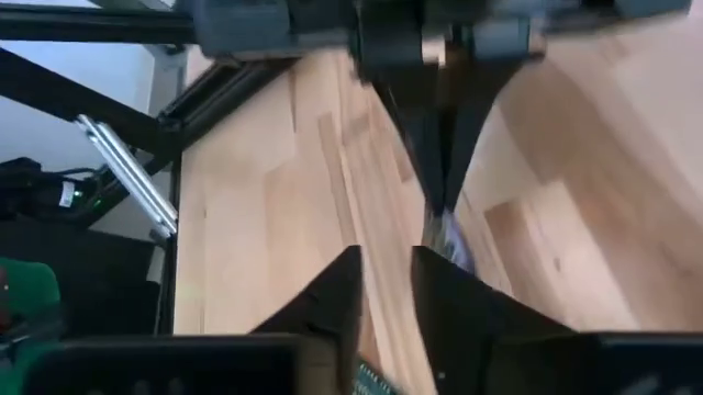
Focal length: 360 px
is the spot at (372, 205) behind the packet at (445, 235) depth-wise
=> yes
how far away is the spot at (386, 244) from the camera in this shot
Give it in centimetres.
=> 23.6 centimetres
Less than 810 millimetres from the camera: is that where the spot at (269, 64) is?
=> yes
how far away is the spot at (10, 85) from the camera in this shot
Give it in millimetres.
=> 321 millimetres
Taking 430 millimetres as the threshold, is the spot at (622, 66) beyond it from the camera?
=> no
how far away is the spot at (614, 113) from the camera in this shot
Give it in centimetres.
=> 18.0 centimetres
